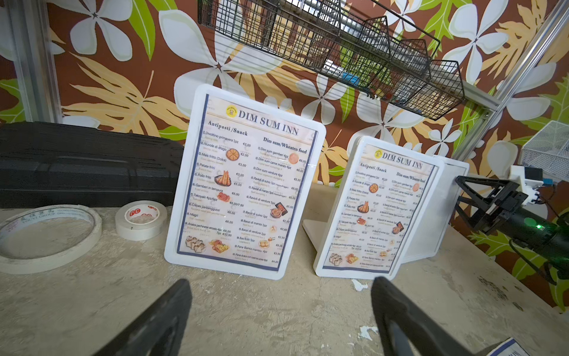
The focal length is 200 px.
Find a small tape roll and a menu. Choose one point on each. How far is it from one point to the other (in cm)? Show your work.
Small tape roll: pixel (141, 218), depth ≈ 30.5 cm
Menu: pixel (382, 204), depth ≈ 31.9 cm
Offset across the image ≈ 37.8 cm
Depth offset = 31.9 − 30.5 = 1.4 cm
Total distance = √(offset across the image² + depth offset²) = √(37.8² + 1.4²) = 37.8 cm
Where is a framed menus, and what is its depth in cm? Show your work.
Pixel: (252, 151)
Edge pixels: (225, 271), (262, 104)
Size in pixels = √((262 − 225)² + (271 − 104)²) = 171 px
Real size ≈ 22.0 cm
Distance from the camera = focal length × real size / size in pixels = 200 × 22.0 / 171 = 25.7 cm
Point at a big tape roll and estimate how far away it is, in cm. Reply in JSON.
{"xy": [68, 255], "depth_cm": 22.7}
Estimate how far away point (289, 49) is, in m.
0.488
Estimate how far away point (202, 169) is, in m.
0.251
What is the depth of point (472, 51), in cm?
57.9
